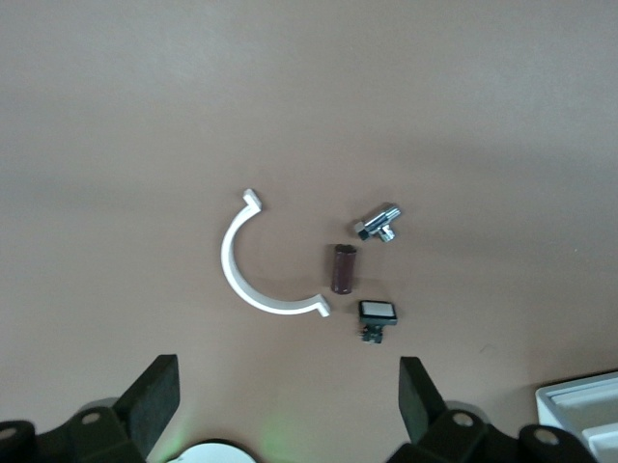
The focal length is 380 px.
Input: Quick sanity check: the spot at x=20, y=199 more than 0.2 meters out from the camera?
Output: yes
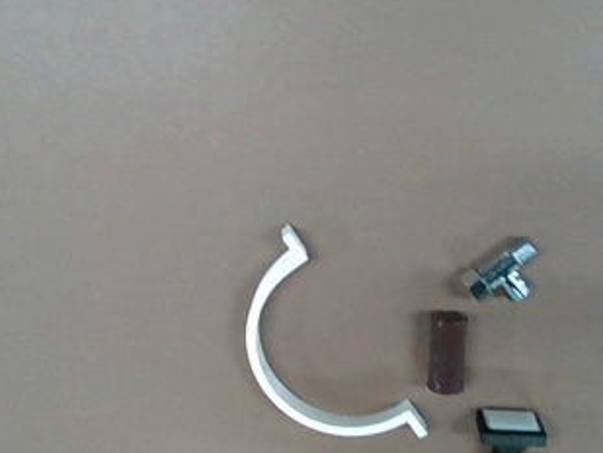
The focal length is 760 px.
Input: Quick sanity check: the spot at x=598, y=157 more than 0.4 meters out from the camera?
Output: yes
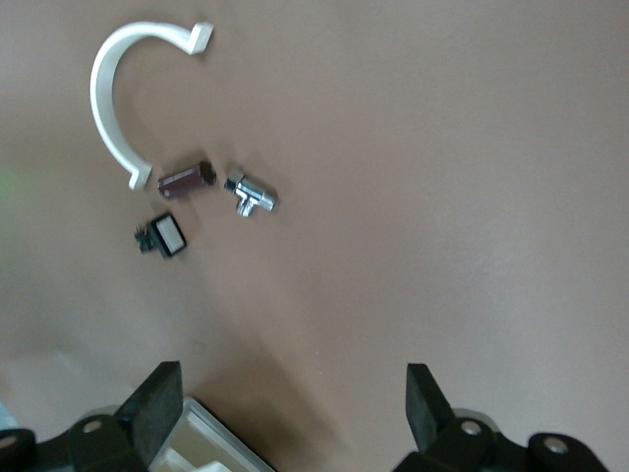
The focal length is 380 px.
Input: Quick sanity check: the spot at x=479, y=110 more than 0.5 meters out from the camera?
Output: no
